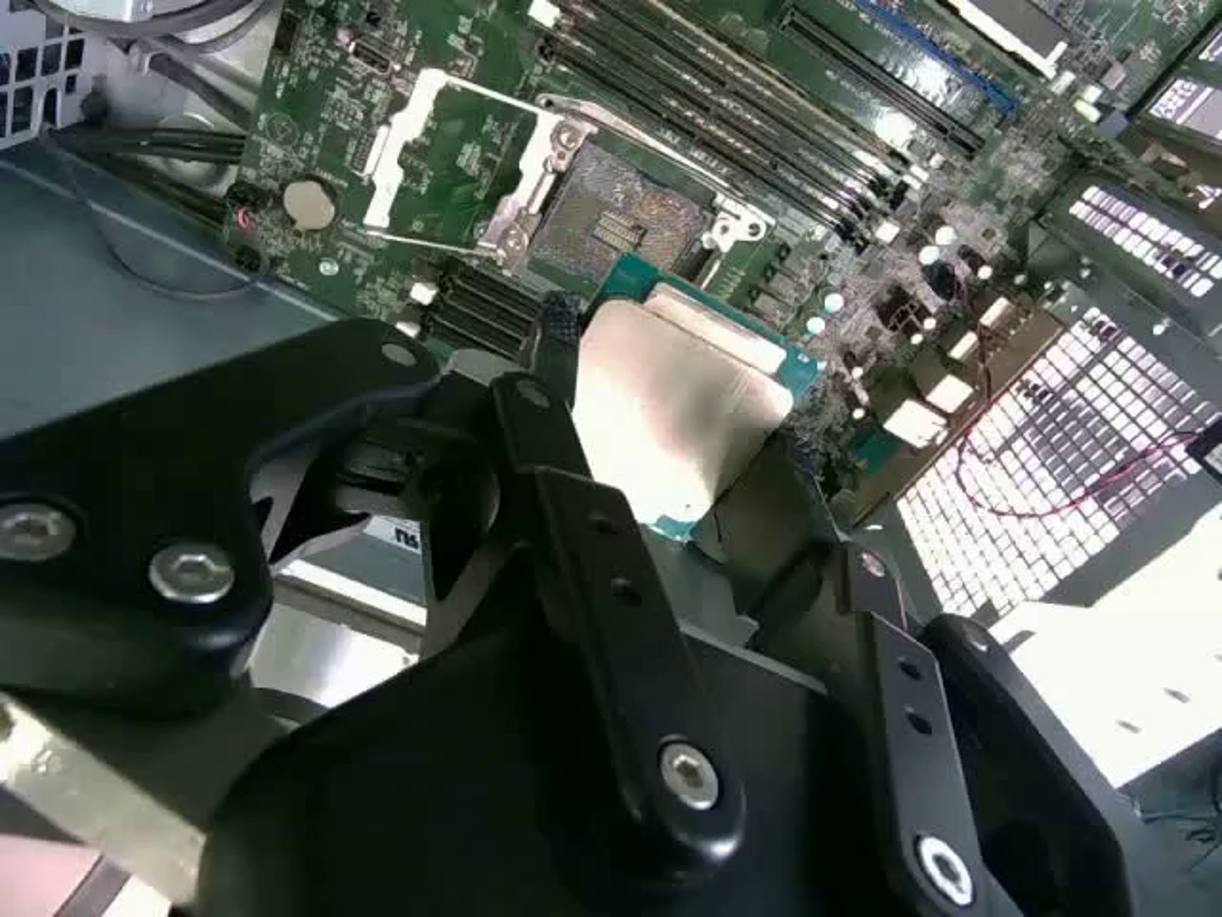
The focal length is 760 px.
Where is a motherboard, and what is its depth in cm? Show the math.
Position in the image: (842, 167)
Edge pixels: (226, 233), (1028, 233)
Size in the image = 1028 - 226 = 802 px
Real size ≈ 32.7 cm
Depth = focal length × real size / size in the image = 760 × 32.7 / 802 = 31.0 cm
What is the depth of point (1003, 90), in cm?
26.8
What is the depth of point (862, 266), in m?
0.314
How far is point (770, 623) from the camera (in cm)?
12.6
